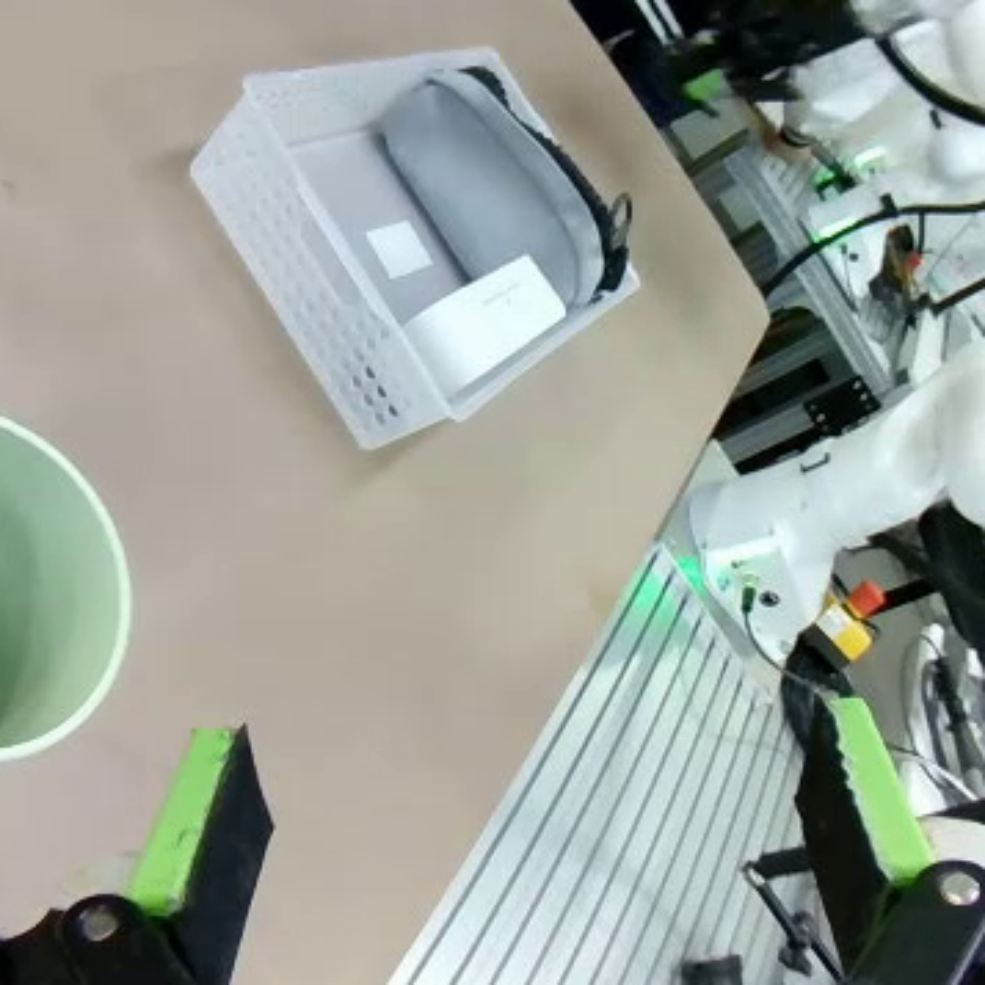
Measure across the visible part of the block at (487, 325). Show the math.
True size ~ 4.9 cm
Endpoints: (464, 287), (509, 360)
Size in the image = sqrt((509 - 464)**2 + (360 - 287)**2) = 86 px
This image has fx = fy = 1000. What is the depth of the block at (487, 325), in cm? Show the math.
Distance from the camera = focal length * true size / size in the image = 1000 * 4.9 / 86 = 57.0 cm
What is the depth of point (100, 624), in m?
0.247
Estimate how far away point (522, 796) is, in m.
0.739
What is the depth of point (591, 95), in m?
1.005
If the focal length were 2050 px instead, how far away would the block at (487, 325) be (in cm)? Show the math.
Distance from the camera = focal length * true size / size in the image = 2050 * 4.9 / 86 = 116.8 cm
